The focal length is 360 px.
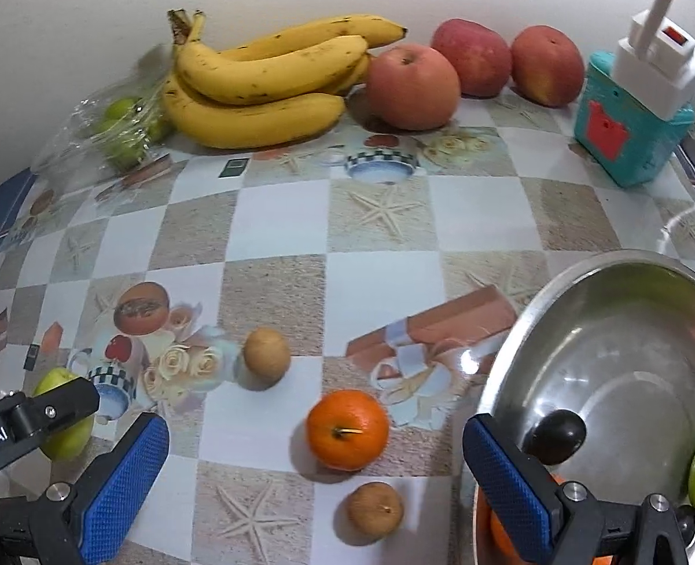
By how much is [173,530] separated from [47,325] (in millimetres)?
213

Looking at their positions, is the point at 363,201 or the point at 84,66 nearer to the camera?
the point at 363,201

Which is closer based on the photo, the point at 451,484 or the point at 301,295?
the point at 451,484

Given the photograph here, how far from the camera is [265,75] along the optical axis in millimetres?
232

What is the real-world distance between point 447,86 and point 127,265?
274 millimetres

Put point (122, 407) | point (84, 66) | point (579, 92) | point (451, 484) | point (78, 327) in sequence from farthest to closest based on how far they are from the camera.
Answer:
point (84, 66) → point (579, 92) → point (78, 327) → point (122, 407) → point (451, 484)

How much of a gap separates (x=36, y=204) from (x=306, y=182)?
15.28 inches

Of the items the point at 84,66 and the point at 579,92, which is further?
the point at 84,66

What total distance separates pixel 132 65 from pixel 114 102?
5.2cm

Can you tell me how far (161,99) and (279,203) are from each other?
0.571ft

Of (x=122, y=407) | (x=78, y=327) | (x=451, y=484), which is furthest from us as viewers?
(x=78, y=327)

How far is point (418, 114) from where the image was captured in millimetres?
236

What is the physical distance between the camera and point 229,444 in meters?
0.167

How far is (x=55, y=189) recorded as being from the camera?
1.078 ft

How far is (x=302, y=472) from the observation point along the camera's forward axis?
6.17 inches

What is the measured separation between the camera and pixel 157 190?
0.890 ft

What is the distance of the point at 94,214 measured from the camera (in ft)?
0.906

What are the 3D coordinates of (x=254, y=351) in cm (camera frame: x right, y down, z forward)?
(-4.5, 3.3, 16.7)

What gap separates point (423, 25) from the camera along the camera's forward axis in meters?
0.289

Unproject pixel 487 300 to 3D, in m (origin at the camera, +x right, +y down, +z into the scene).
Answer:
(0.078, 0.009, 0.186)

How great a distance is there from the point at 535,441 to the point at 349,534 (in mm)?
99

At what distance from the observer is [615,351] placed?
16.0 cm

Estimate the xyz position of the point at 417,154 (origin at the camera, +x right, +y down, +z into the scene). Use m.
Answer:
(0.052, -0.093, 0.245)
